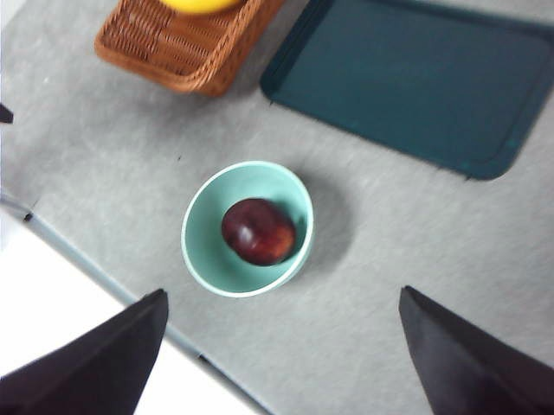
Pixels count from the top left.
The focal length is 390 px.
1. Checking alignment with the dark tray seen at [415, 78]: does the arm go left or right?
right
2. How far in front of the tool tip does the dark tray seen at [415, 78] sit along the tool axis, ignoring sideways offset, in mm? No need to be exact. Digits only.
293
3. What's the vertical misalignment between the gripper heading and the dark tray seen at [415, 78], seen in the wrist cam, in mm? No need to be exact. Digits only. Positive means up.
+51
